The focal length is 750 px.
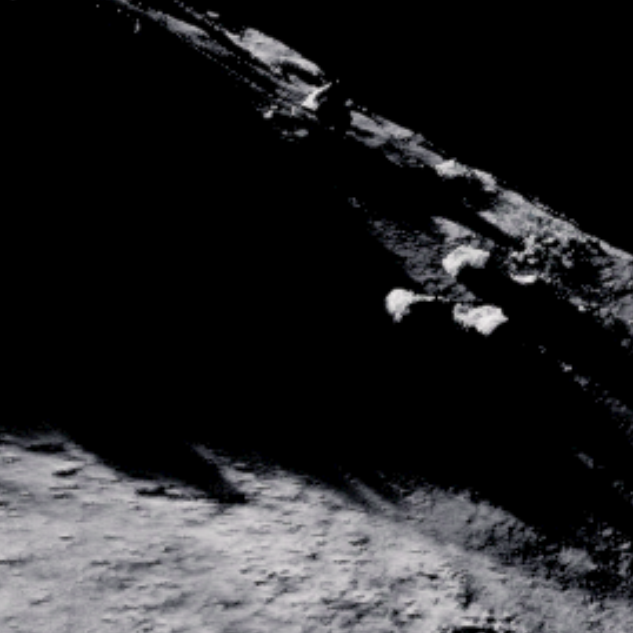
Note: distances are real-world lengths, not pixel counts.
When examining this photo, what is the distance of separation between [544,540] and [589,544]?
2.48 meters

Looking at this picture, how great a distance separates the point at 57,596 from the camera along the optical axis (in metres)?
12.7

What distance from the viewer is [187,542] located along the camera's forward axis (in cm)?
1591

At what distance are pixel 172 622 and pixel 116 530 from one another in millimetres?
2711

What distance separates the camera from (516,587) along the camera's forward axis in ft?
70.8

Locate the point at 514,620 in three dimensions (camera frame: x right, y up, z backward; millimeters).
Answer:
(5406, -8322, -19365)

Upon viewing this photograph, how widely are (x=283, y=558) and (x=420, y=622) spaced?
3.56 meters

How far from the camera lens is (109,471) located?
17.3 meters

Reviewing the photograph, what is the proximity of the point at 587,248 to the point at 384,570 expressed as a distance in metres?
36.3

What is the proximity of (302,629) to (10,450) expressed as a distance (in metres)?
7.34

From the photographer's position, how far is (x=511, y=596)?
68.1ft

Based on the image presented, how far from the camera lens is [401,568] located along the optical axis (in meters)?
19.1

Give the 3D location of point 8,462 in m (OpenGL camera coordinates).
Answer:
(-6.41, -3.18, -15.93)

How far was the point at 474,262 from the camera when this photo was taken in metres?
41.2

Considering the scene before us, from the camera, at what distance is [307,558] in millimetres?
17353

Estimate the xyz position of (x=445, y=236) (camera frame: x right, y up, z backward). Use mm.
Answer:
(8021, 4511, -46106)

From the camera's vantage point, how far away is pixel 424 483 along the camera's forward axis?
2525 cm
